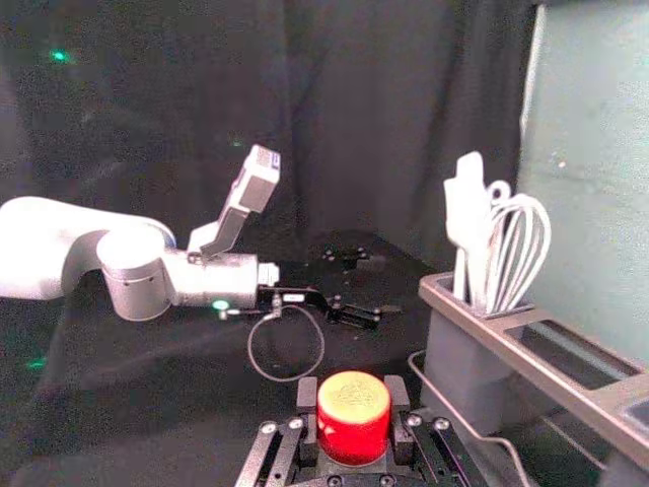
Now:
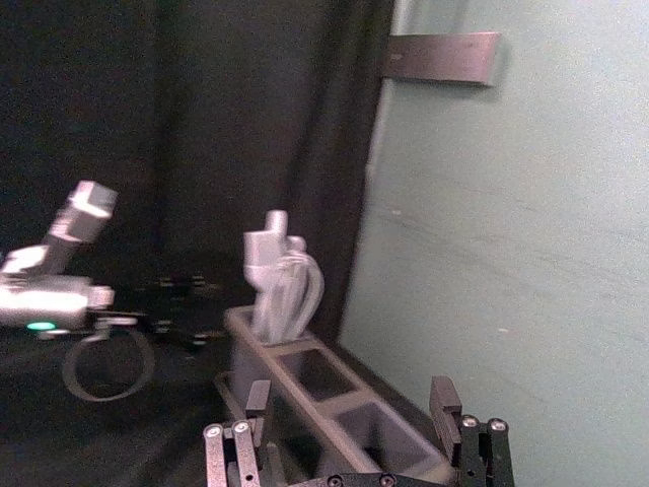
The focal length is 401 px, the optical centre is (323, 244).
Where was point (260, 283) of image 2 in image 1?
[461, 242]
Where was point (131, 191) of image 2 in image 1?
hidden
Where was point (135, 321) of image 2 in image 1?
[303, 297]
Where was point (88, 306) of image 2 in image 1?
[259, 284]
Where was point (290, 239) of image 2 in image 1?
[491, 186]
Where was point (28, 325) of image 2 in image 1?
[209, 305]
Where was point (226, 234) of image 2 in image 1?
[366, 211]
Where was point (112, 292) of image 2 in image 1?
[277, 269]
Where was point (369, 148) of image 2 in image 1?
[522, 93]
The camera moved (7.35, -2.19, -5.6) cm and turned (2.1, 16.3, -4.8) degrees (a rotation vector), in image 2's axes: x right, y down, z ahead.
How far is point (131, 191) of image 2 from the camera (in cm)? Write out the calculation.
Same point in image 1: hidden, so can't triangulate
Depth ~ 81.1 cm
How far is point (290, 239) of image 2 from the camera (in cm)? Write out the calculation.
Same point in image 1: (491, 186)
Lens distortion: small
With the camera's turn undone = (491, 186) rotated by (-2.1, -16.3, 4.8) degrees = (371, 213)
Disparity in x = 371 - 290 = 81 px
Pixels from centre = 371 - 323 = 48 px
Depth = (focal length * move right - pixels from centre * move ahead) / disparity = (401 * 7.35 - 48 * (-5.6)) / 81 = (2947.35 - (-268.8)) / 81 = 3216.15 / 81 = 39.7 cm
